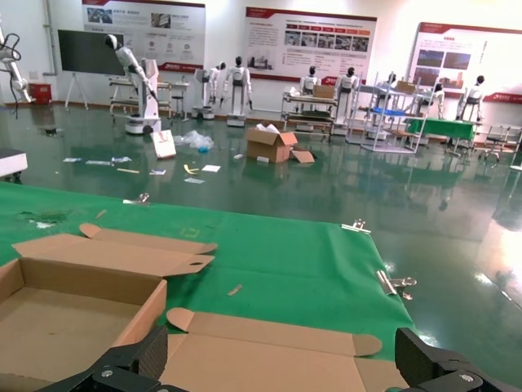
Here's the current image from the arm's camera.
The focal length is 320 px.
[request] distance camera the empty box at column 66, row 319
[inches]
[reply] 17.6 inches
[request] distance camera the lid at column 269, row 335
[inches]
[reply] 17.9 inches
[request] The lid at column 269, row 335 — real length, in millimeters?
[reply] 303 millimeters
